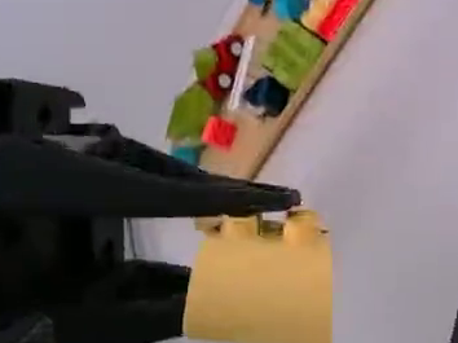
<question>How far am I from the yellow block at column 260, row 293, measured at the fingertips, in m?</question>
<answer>approx. 0.018 m</answer>
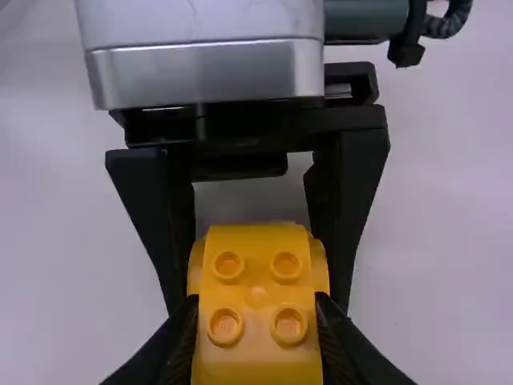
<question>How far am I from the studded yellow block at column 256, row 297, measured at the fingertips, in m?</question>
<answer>approx. 0.006 m</answer>
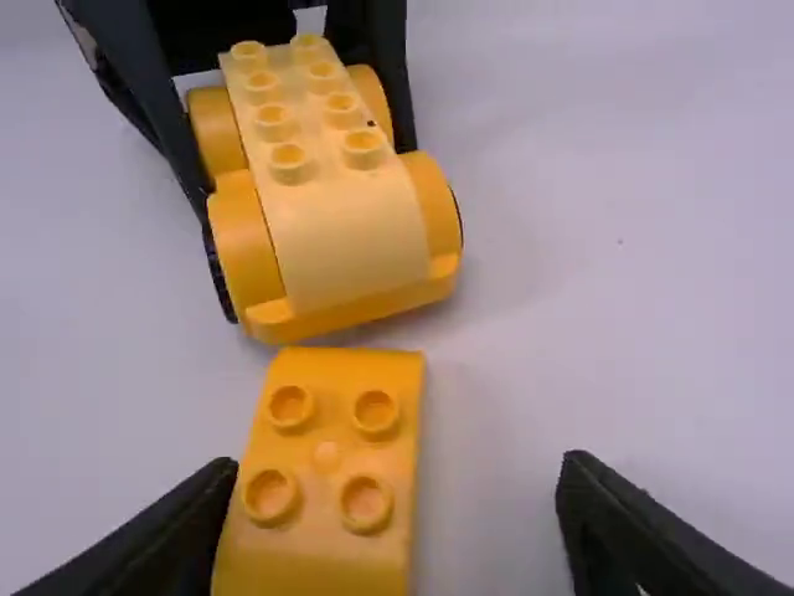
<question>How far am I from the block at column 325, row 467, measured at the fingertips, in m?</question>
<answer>approx. 0.016 m</answer>
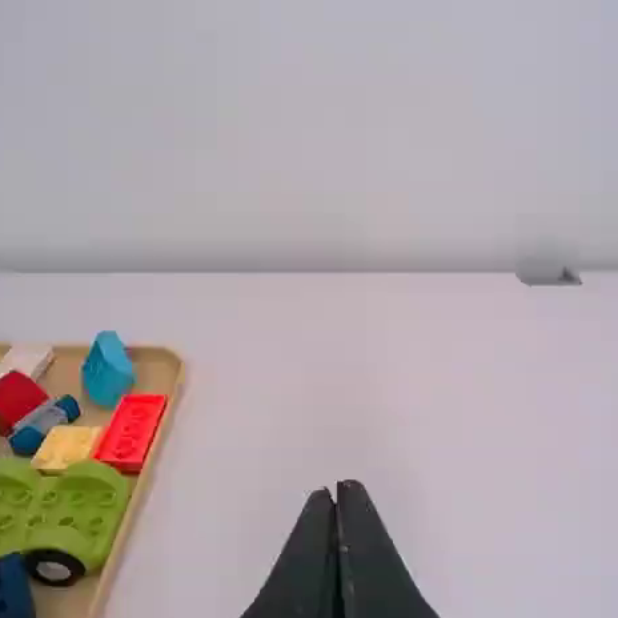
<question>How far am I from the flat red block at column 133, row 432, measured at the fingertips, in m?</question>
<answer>approx. 0.283 m</answer>
